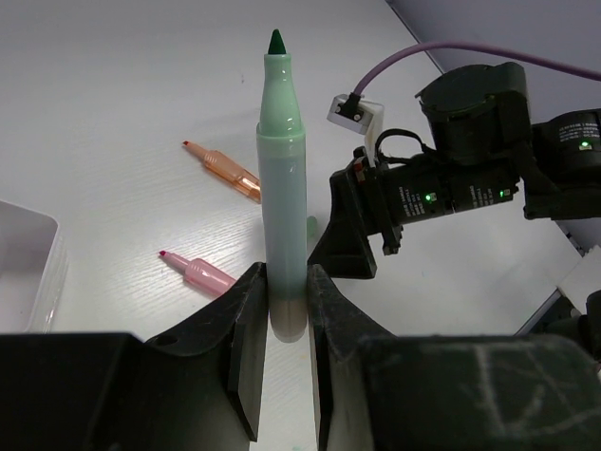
[INFO] camera range to the point at (372, 63): 688 mm
[INFO] camera range to the point at (487, 174): 303 mm
[INFO] camera range to the point at (384, 230): 341 mm
[INFO] camera range to the point at (57, 39): 443 mm
[INFO] camera range to the point at (159, 118): 452 mm
[INFO] camera range to the point at (41, 248): 317 mm
